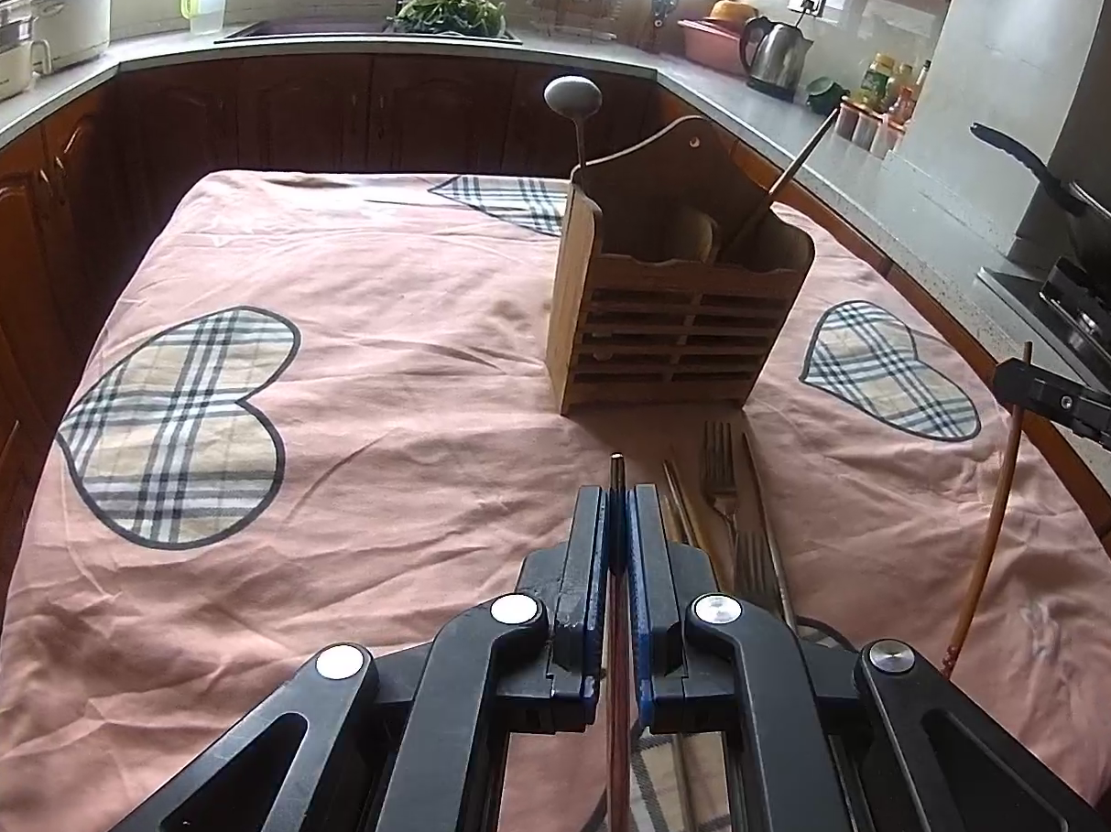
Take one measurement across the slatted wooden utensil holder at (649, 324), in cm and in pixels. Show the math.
Physical size ~ 18.7 cm
Edge pixels: (667, 403), (702, 120)
Apparent size = sqrt((702 - 667)**2 + (403 - 120)**2) = 285 px
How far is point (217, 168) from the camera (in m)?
1.12
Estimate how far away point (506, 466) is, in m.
0.32
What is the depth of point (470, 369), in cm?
37.2
